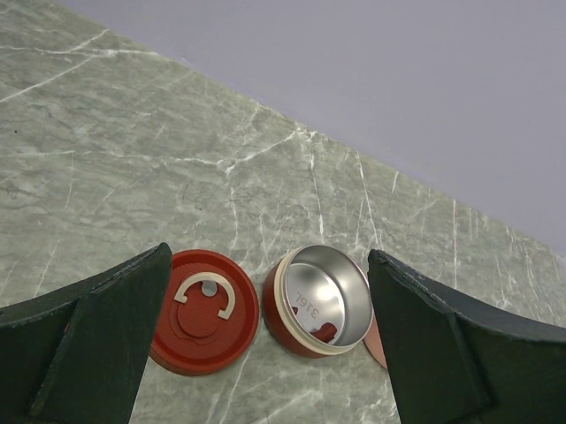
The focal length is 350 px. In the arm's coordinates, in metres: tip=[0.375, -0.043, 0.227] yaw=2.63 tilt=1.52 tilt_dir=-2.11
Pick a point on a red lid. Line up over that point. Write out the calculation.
Red lid: at (209, 318)
Where the gripper would land: (162, 355)
Gap right in the picture ≈ 0.035 m
Gap up in the picture ≈ 0.038 m
Picture right, in the arm's axes = (cos(yaw), sin(yaw)) = (cos(2.63), sin(2.63)) = (-0.872, 0.490)
Picture up, in the arm's axes = (-sin(yaw), cos(yaw)) = (-0.490, -0.872)
Move = gap right × picture right + gap up × picture up = 0.035 × (-0.872, 0.490) + 0.038 × (-0.490, -0.872) = (-0.049, -0.016) m
Target = tip + move = (0.375, -0.043) + (-0.049, -0.016) = (0.326, -0.059) m
Length of the move = √((-0.049)² + (-0.016)²) = 0.052 m
Already lined up (within 0.02 m)? 0.052 ≥ 0.02, so no
